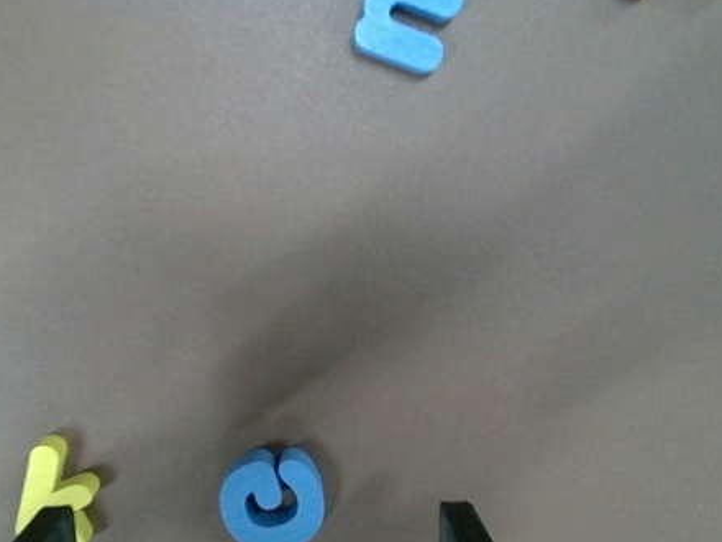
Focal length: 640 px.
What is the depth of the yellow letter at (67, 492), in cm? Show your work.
Real size ≈ 2.1 cm
Edges: (23, 484), (93, 498)
Size in pixels = √((93 − 23)² + (498 − 484)²) = 71 px
Distance from the camera = focal length × real size ÷ size in pixels = 640 × 2.1 ÷ 71 = 18.9 cm
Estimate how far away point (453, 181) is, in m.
0.18
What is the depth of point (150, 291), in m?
0.18
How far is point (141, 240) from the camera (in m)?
0.18
